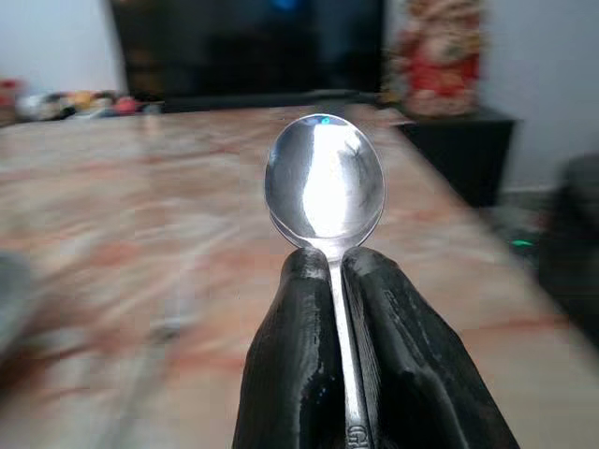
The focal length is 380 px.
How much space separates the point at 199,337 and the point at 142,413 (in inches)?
2.27

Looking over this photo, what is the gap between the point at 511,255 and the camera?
31.0 centimetres

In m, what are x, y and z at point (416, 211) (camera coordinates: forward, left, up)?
(0.386, -0.119, 0.009)

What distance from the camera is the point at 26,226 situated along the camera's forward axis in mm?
406

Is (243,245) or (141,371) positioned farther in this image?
(243,245)

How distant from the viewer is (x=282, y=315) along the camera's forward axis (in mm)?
69

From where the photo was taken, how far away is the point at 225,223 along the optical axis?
0.392m

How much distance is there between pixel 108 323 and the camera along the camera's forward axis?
10.46 inches

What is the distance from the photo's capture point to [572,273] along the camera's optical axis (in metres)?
0.952

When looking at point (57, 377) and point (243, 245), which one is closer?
point (57, 377)

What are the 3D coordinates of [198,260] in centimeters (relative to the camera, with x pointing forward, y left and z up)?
(33.4, 8.8, -3.5)

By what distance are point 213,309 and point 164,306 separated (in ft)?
0.126

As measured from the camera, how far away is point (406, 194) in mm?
424

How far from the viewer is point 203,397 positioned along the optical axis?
21.0 cm

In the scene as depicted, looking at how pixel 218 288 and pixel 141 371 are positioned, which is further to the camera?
pixel 218 288

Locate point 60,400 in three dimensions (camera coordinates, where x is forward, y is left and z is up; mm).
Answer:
(212, 133, -100)

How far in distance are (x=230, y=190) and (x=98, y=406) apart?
0.296 metres

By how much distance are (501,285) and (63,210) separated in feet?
1.487

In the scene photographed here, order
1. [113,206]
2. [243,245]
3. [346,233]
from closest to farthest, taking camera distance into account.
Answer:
1. [346,233]
2. [243,245]
3. [113,206]

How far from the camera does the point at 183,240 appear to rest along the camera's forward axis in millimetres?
365

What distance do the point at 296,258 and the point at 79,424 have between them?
184 millimetres

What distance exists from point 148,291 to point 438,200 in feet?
0.975

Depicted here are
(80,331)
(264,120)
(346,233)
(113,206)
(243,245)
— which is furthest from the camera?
(264,120)
